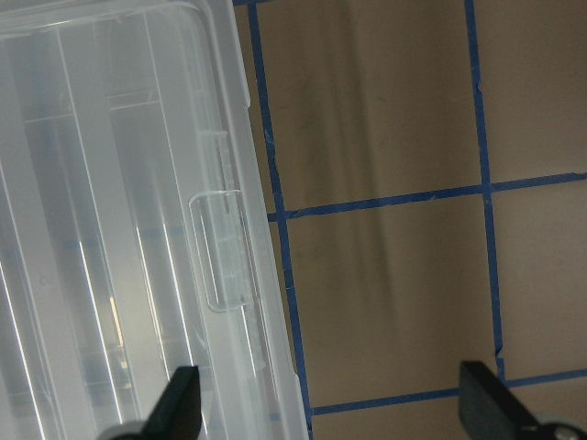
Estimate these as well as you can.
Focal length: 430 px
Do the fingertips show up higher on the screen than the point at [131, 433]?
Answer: Yes.
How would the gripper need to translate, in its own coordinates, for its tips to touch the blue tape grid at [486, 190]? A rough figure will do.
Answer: Right: 21 cm, up: 6 cm, forward: 34 cm.
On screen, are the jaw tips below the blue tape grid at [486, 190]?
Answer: Yes.
